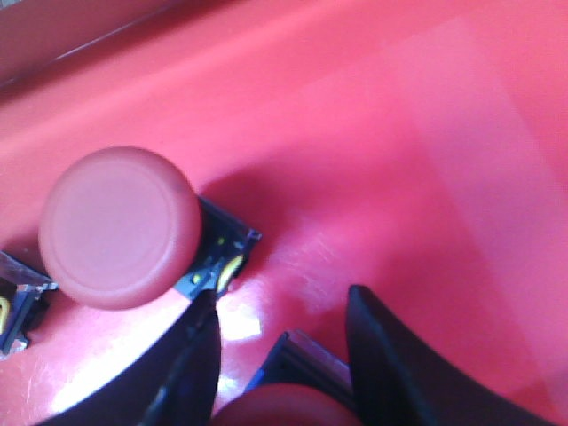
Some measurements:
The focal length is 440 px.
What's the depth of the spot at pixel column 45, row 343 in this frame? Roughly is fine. around 7 inches
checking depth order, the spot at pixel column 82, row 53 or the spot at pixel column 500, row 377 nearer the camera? the spot at pixel column 500, row 377
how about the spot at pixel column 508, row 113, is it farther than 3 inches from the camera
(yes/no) yes
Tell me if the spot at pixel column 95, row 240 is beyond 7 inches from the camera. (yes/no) no
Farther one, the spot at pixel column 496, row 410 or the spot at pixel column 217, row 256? the spot at pixel column 217, row 256
